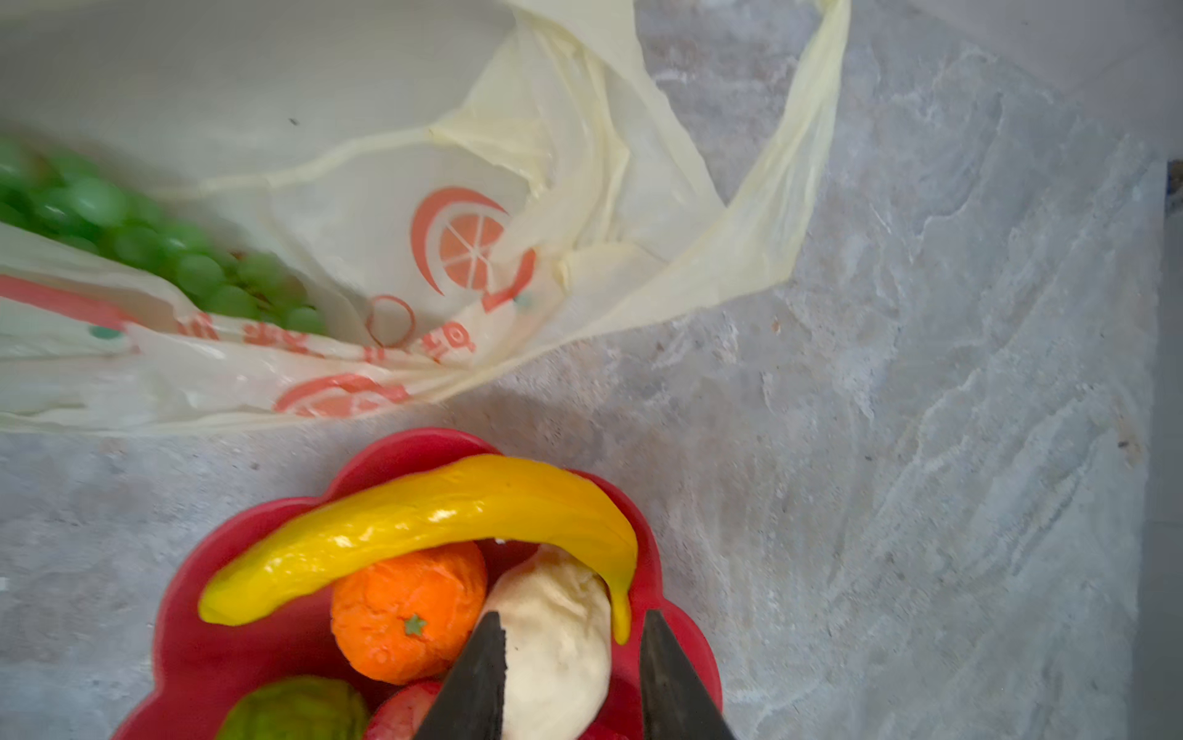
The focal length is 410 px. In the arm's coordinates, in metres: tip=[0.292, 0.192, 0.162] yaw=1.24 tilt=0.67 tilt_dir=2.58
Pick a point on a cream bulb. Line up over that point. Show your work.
Cream bulb: at (551, 666)
Spot straight below the gripper: (538, 546)
Gap right in the image ≈ 0.004 m
Gap up in the image ≈ -0.040 m
Image right, in the arm's axes = (cos(yaw), sin(yaw)) = (cos(1.24), sin(1.24)) = (0.325, 0.946)
Image up, in the arm's axes = (-sin(yaw), cos(yaw)) = (-0.946, 0.325)
Move = gap right × image right + gap up × image up = 0.004 × (0.325, 0.946) + (-0.040) × (-0.946, 0.325) = (0.039, -0.009) m
New position = tip + move = (0.292, 0.192) + (0.039, -0.009) = (0.331, 0.183) m
Distance to move = √(0.039² + (-0.009)²) = 0.040 m
Lined up before moving (within 0.02 m)? 0.040 ≥ 0.02, so no
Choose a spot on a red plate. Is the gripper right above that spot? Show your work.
Red plate: at (191, 640)
Spot straight below the gripper: (538, 546)
Gap right in the image ≈ -0.142 m
Gap up in the image ≈ -0.033 m
Image right, in the arm's axes = (cos(yaw), sin(yaw)) = (cos(1.24), sin(1.24)) = (0.325, 0.946)
Image up, in the arm's axes = (-sin(yaw), cos(yaw)) = (-0.946, 0.325)
Move = gap right × image right + gap up × image up = -0.142 × (0.325, 0.946) + (-0.033) × (-0.946, 0.325) = (-0.015, -0.145) m
New position = tip + move = (0.292, 0.192) + (-0.015, -0.145) = (0.277, 0.047) m
Distance to move = √((-0.015)² + (-0.145)²) = 0.146 m
Lined up (within 0.02 m)? 0.146 ≥ 0.02, so no
